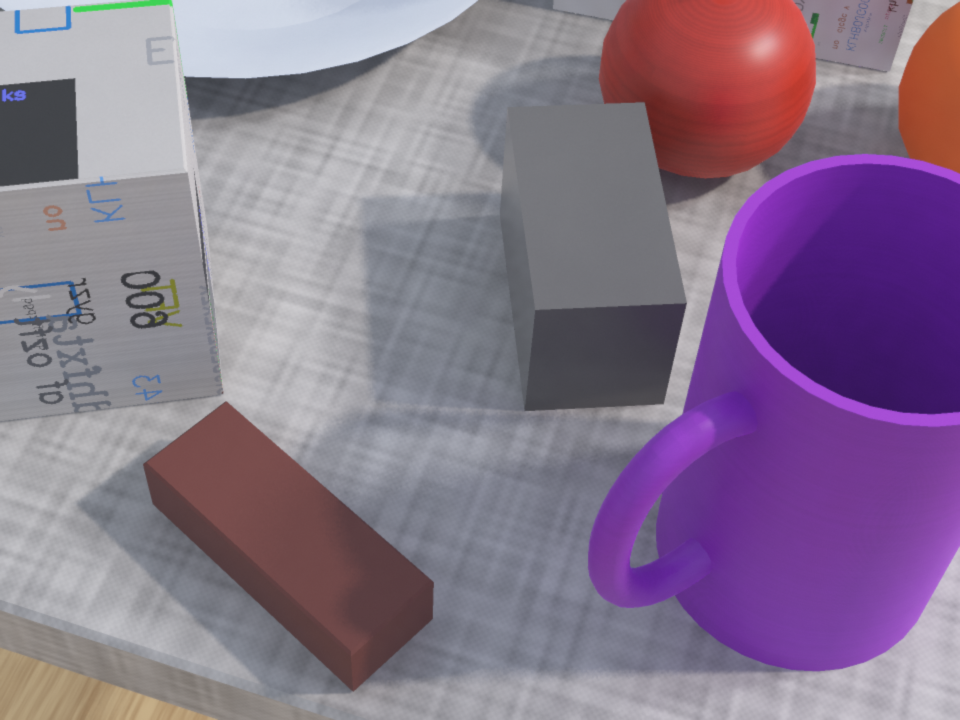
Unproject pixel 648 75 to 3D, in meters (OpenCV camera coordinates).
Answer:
(0.051, -0.086, 0.473)

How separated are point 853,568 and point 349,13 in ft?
0.926

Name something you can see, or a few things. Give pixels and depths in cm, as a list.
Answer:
- block [290, 544]: 40.1 cm

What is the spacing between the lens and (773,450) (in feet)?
1.125

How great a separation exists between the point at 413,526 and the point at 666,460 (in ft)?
0.379

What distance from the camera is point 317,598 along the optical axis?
0.392 meters

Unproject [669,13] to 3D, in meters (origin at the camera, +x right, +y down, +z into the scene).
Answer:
(0.057, -0.105, 0.472)

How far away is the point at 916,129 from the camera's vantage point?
0.483m

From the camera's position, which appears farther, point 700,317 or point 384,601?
point 700,317

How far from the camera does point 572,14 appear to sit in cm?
56.0

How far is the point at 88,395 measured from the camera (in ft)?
1.453

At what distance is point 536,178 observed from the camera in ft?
1.463

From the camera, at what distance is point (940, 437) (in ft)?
1.055

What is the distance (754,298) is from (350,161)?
17.2 centimetres

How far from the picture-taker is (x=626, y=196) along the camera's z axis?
443 mm

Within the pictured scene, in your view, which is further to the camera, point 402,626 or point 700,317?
point 700,317

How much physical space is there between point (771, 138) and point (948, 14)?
2.63 inches

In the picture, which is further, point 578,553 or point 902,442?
point 578,553
